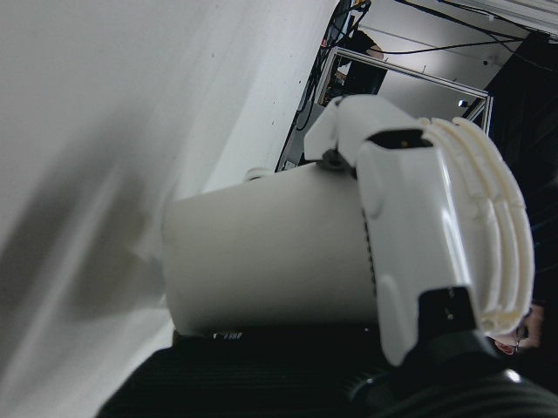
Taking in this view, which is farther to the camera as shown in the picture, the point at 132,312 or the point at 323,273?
the point at 132,312

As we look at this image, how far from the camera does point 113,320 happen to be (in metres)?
0.196

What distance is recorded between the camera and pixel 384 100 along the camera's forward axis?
0.104 m

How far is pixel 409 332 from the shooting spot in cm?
7.0

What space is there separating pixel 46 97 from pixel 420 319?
10.1 cm

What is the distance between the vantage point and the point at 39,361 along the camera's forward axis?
0.142 meters

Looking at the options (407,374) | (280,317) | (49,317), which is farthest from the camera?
(49,317)

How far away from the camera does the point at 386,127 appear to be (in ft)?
0.286

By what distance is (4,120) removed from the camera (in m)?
0.091

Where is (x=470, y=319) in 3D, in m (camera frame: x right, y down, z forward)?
(0.032, 0.018, 0.068)

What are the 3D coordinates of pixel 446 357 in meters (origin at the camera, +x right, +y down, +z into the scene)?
(0.027, 0.024, 0.066)

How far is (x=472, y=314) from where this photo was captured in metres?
0.069

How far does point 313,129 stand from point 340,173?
1.8 centimetres

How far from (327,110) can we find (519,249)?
0.211 feet

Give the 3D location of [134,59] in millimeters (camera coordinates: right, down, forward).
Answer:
(-49, -52, 136)

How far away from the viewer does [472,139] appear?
116mm

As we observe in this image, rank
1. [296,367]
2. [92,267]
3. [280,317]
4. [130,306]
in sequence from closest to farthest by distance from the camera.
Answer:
[296,367]
[280,317]
[92,267]
[130,306]

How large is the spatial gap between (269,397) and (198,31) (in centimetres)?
15.6

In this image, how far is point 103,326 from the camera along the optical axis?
18.6 cm

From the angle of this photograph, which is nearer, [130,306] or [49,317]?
[49,317]

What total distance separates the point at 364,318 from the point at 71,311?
11.1 cm

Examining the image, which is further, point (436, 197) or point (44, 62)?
point (44, 62)

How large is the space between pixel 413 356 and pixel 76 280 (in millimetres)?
125
